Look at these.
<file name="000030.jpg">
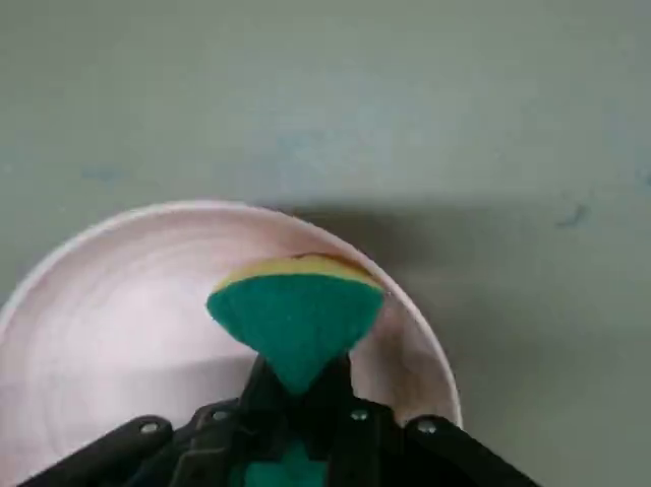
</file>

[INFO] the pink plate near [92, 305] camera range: 17.0 cm
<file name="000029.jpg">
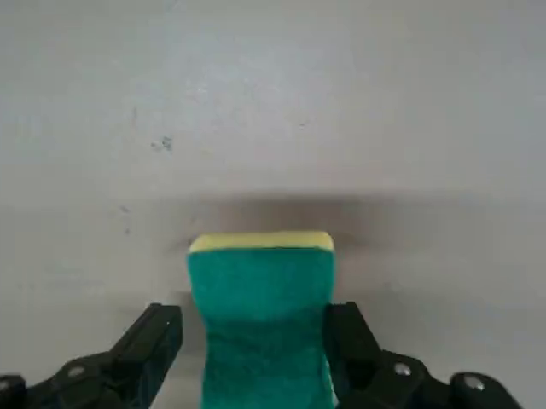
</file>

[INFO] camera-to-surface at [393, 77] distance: 16.0 cm
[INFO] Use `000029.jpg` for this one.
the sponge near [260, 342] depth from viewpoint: 14.9 cm
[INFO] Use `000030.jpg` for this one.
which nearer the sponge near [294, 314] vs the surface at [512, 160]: the sponge near [294, 314]
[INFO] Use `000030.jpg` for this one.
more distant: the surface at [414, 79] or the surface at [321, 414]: the surface at [414, 79]
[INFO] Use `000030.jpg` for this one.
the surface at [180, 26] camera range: 15.9 cm
